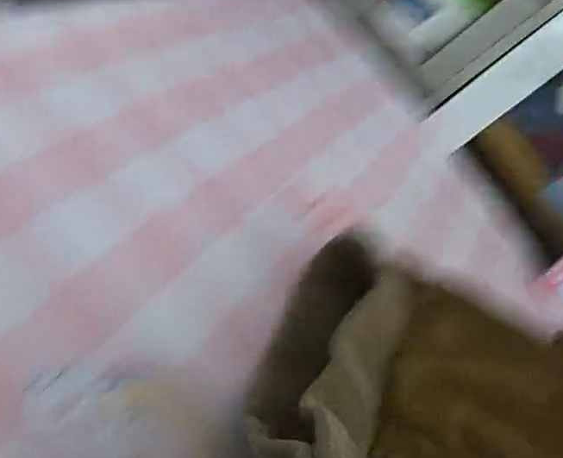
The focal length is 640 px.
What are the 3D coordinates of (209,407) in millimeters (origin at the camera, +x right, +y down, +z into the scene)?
(-28, 68, 239)

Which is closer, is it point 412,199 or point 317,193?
point 317,193

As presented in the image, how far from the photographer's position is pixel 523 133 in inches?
24.33

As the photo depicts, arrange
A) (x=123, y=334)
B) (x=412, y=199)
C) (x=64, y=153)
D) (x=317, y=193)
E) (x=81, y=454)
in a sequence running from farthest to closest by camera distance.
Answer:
(x=412, y=199)
(x=317, y=193)
(x=64, y=153)
(x=123, y=334)
(x=81, y=454)

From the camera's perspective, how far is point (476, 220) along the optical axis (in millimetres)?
521

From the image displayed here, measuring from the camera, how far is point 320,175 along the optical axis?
38.8 cm

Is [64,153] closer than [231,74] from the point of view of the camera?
Yes

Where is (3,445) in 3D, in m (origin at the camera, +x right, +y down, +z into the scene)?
(-0.087, 0.063, 0.177)

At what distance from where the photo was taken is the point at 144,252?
0.262 m

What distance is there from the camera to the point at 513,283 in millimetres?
502

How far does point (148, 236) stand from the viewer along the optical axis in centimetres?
26.9

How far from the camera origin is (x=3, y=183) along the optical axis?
0.765 feet

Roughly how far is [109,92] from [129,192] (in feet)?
0.199

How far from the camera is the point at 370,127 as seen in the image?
0.477m

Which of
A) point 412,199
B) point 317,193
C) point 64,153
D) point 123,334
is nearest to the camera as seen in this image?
point 123,334

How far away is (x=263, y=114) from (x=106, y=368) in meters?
0.210

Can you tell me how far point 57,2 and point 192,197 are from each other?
13.7 centimetres

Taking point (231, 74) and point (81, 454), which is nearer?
point (81, 454)

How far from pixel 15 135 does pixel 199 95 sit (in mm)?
126

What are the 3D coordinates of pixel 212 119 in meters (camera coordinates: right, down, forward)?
(-0.038, -0.060, 0.348)

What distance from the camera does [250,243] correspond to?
12.20 inches

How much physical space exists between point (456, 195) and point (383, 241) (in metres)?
0.149

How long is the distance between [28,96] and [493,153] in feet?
1.457
